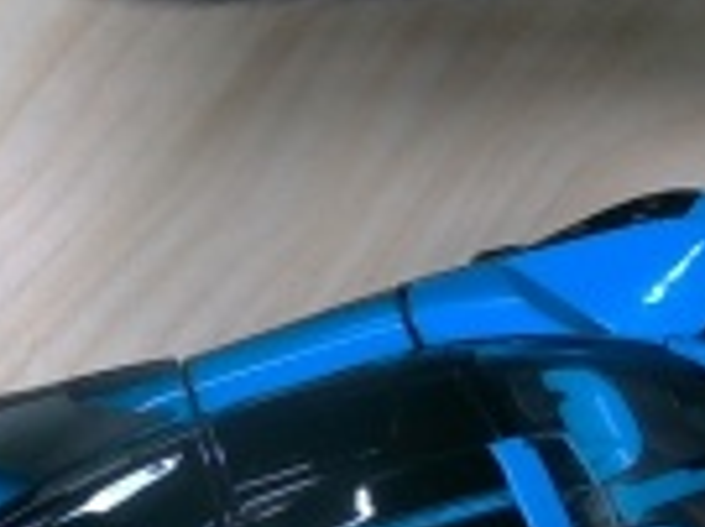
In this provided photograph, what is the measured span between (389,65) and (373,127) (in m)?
0.01

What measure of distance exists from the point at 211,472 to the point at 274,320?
0.05 metres

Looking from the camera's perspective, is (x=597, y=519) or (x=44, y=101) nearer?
(x=597, y=519)

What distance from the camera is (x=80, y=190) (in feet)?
0.54

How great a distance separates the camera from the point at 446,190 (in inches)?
6.54

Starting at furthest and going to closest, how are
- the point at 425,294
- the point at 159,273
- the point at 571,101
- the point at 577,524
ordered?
the point at 571,101 → the point at 159,273 → the point at 425,294 → the point at 577,524

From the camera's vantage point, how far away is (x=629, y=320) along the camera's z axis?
0.12 meters

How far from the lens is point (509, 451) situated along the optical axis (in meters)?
0.11

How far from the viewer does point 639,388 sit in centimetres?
11.8

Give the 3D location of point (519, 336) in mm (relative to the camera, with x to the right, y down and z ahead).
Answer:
(18, 8, 121)

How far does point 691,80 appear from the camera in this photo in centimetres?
18.1

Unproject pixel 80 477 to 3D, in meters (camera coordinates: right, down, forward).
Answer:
(-0.026, 0.020, 0.105)

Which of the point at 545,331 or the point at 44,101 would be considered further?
the point at 44,101

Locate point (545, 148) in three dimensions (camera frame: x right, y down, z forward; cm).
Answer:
(2.8, -1.7, 17.1)

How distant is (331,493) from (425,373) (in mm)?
18

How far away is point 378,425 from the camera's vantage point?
0.11 m

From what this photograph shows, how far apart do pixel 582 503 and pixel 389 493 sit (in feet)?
0.06

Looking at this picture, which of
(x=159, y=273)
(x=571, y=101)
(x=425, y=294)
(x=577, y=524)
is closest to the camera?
(x=577, y=524)

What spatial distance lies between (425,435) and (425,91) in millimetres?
80

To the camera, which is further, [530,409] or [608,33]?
[608,33]

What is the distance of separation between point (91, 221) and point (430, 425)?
7.0 cm

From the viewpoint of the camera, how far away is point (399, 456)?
0.356 ft

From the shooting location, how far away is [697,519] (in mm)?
108
